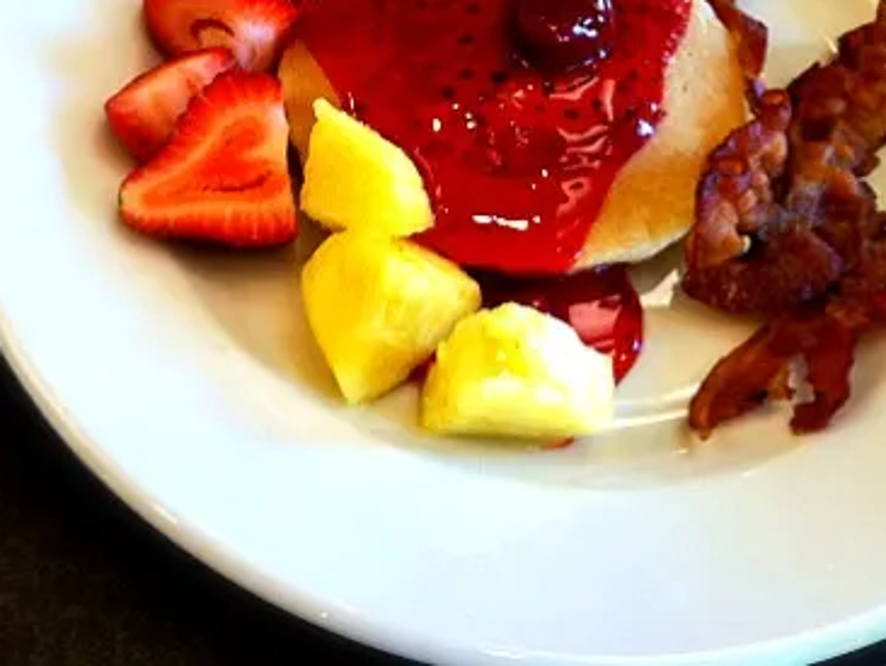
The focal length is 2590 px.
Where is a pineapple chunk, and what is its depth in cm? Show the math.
Position in the image: (516, 379)
Edge pixels: (429, 376), (613, 381)
Apparent span = sqrt((613 - 429)**2 + (381 - 376)**2) = 184 px
Physical span ~ 3.7 cm
Distance from the camera = focal length * physical span / apparent span = 2590 * 3.7 / 184 = 52.1 cm
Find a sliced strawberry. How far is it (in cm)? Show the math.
Position in the image: (221, 170)
Edge pixels: (165, 238), (282, 88)
Apparent span = sqrt((282 - 165)**2 + (238 - 88)**2) = 190 px
Physical span ~ 4.0 cm
Distance from the camera = focal length * physical span / apparent span = 2590 * 4.0 / 190 = 54.5 cm
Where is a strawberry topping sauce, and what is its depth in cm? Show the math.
Position in the image: (502, 90)
Edge pixels: (337, 90), (666, 66)
Apparent span = sqrt((666 - 337)**2 + (90 - 66)**2) = 330 px
Physical span ~ 7.3 cm
Distance from the camera = focal length * physical span / apparent span = 2590 * 7.3 / 330 = 57.3 cm
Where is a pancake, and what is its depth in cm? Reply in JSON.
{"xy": [652, 165], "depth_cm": 56.8}
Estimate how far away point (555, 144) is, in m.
0.566
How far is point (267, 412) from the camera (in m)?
0.520
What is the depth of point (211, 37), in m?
0.579
